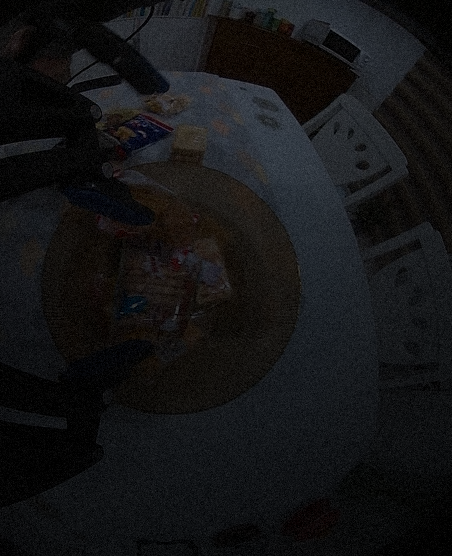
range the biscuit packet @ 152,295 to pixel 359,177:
643 millimeters
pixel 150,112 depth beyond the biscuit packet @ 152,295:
162 millimeters
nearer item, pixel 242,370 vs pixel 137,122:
Pixel 242,370
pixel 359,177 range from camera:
456 millimeters
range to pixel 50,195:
257 millimeters
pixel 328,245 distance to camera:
347 millimeters
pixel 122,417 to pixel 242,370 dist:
162 millimeters
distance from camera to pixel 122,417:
211 millimeters
